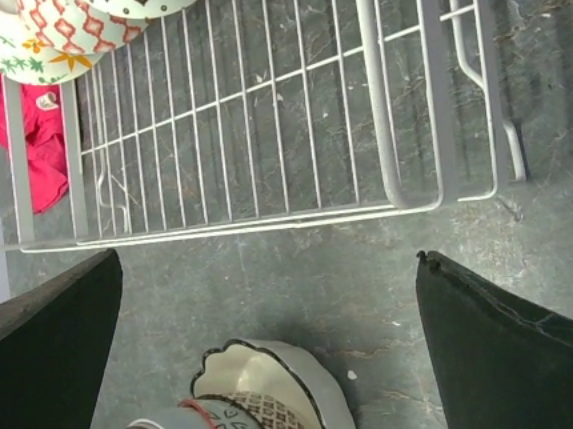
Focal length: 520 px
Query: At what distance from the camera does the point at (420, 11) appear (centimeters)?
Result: about 18.4 centimetres
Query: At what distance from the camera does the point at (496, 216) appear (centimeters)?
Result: about 28.4 centimetres
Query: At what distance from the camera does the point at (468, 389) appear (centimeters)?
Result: about 11.2 centimetres
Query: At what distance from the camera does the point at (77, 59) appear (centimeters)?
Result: about 43.1 centimetres
